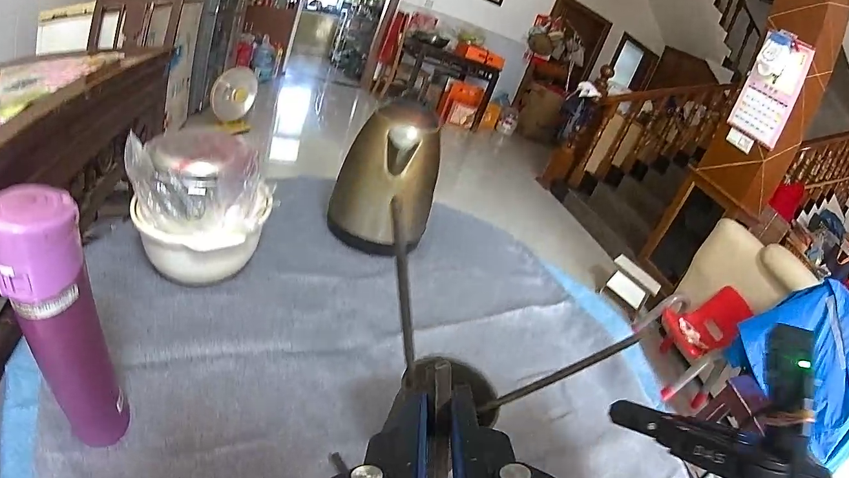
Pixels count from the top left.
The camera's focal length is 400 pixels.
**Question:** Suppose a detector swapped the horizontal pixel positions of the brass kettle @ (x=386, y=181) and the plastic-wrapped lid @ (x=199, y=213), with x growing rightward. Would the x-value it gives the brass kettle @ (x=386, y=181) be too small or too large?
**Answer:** Too small.

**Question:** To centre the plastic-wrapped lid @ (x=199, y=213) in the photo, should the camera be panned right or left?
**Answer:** Left.

